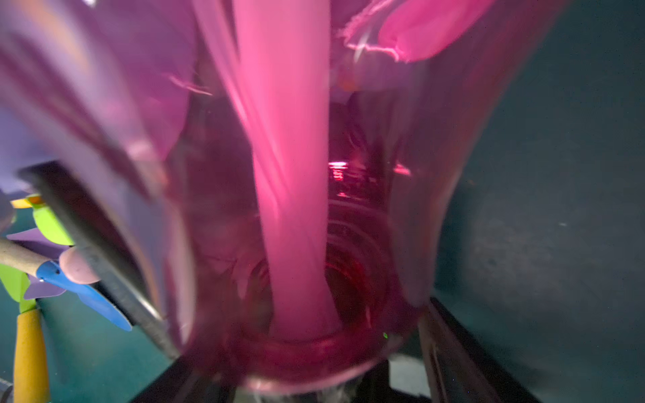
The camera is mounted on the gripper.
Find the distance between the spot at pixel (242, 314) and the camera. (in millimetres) 91 mm
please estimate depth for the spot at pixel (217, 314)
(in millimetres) 138 mm
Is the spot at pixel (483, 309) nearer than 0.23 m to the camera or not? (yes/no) Yes
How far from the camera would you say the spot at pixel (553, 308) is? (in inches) 3.6 in
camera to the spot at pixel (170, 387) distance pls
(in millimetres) 56 mm
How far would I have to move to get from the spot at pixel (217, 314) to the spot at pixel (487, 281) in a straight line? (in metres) 0.146 m
